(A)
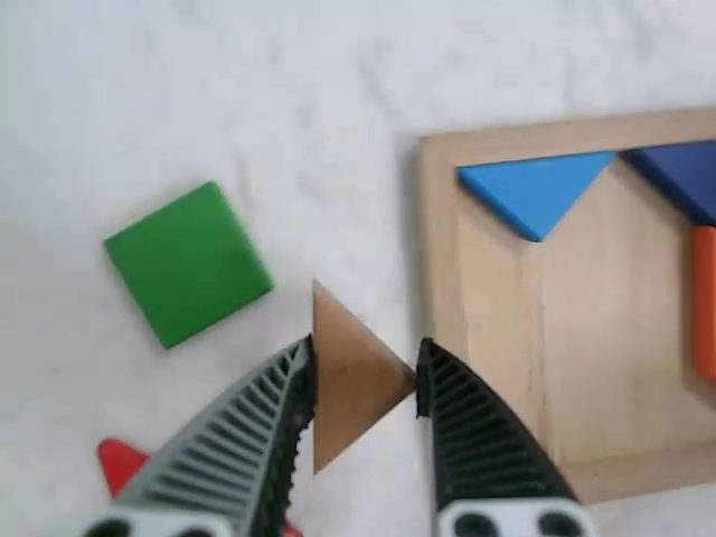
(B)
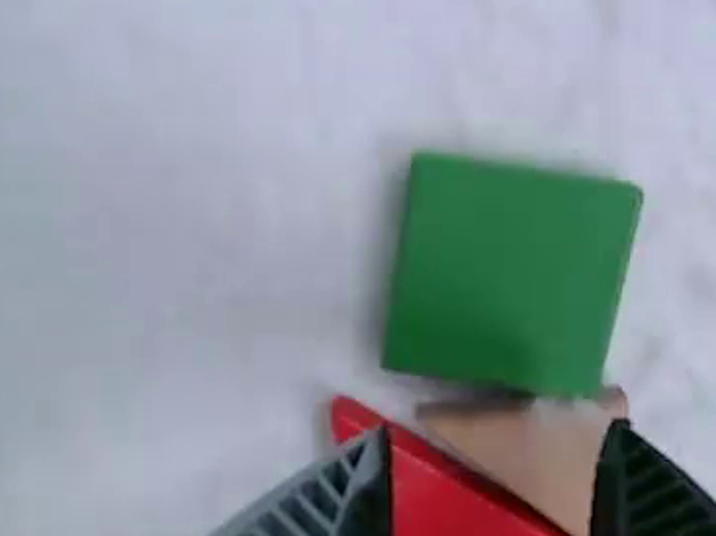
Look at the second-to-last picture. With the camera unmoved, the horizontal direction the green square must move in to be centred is right.
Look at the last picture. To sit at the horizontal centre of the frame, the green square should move left.
